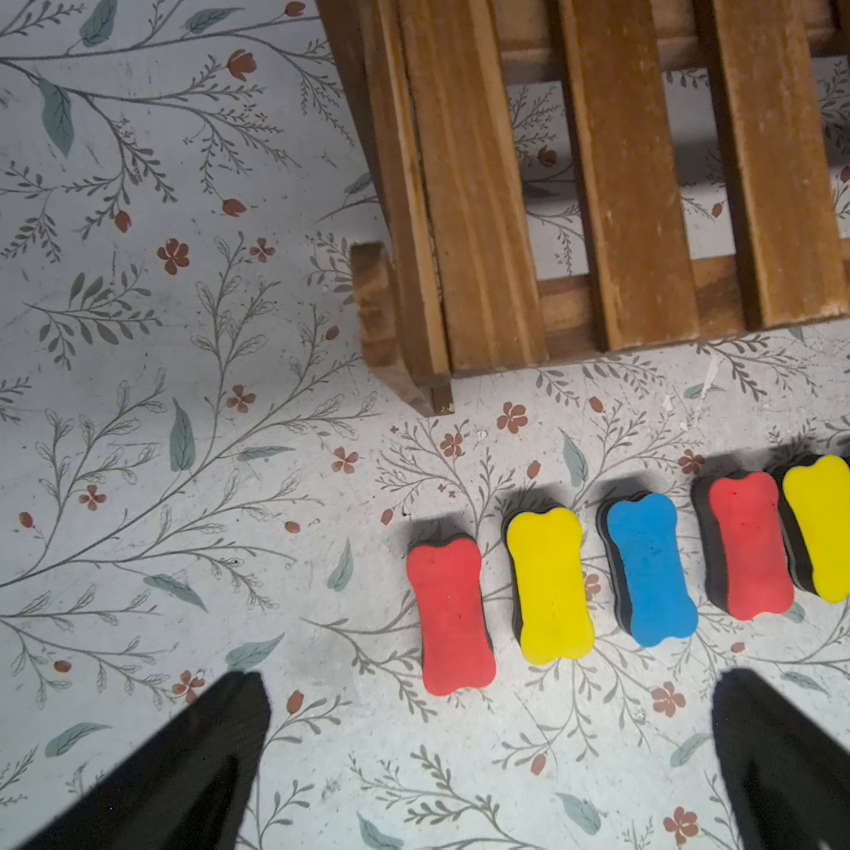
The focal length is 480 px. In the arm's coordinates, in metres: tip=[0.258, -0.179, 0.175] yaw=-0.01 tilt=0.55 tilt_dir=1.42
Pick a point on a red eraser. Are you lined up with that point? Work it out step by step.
Red eraser: pixel (442, 568)
Going straight down, the gripper lands at: (457, 556)
Gap right in the picture: about -0.007 m
Gap up in the picture: about -0.005 m
Picture right, in the arm's axes = (cos(yaw), sin(yaw)) = (cos(-0.01), sin(-0.01)) = (1.000, -0.010)
Picture up, in the arm's axes = (-sin(yaw), cos(yaw)) = (0.010, 1.000)
Move = gap right * picture right + gap up * picture up = -0.007 * (1.000, -0.010) + (-0.005) * (0.010, 1.000) = (-0.007, -0.005) m
New position = tip + move = (0.258, -0.179) + (-0.007, -0.005) = (0.251, -0.184) m
Length of the move = sqrt((-0.007)^2 + (-0.005)^2) = 0.009 m
Lined up (within 0.02 m)? 0.009 < 0.02, so yes
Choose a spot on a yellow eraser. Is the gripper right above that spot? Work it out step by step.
Yellow eraser: pixel (541, 535)
Going straight down, the gripper lands at: (457, 556)
Gap right in the picture: about 0.042 m
Gap up in the picture: about 0.008 m
Picture right, in the arm's axes = (cos(yaw), sin(yaw)) = (cos(-0.01), sin(-0.01)) = (1.000, -0.010)
Picture up, in the arm's axes = (-sin(yaw), cos(yaw)) = (0.010, 1.000)
Move = gap right * picture right + gap up * picture up = 0.042 * (1.000, -0.010) + 0.008 * (0.010, 1.000) = (0.042, 0.008) m
New position = tip + move = (0.258, -0.179) + (0.042, 0.008) = (0.300, -0.171) m
Length of the move = sqrt(0.042^2 + 0.008^2) = 0.043 m
Lined up (within 0.02 m)? 0.043 >= 0.02, so no
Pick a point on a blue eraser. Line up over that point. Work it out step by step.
Blue eraser: pixel (654, 609)
Going straight down, the gripper lands at: (457, 556)
Gap right in the picture: about 0.100 m
Gap up in the picture: about -0.027 m
Picture right, in the arm's axes = (cos(yaw), sin(yaw)) = (cos(-0.01), sin(-0.01)) = (1.000, -0.010)
Picture up, in the arm's axes = (-sin(yaw), cos(yaw)) = (0.010, 1.000)
Move = gap right * picture right + gap up * picture up = 0.100 * (1.000, -0.010) + (-0.027) * (0.010, 1.000) = (0.100, -0.028) m
New position = tip + move = (0.258, -0.179) + (0.100, -0.028) = (0.358, -0.207) m
Length of the move = sqrt(0.100^2 + (-0.028)^2) = 0.104 m
Lined up before moving (within 0.02 m)? 0.104 >= 0.02, so no
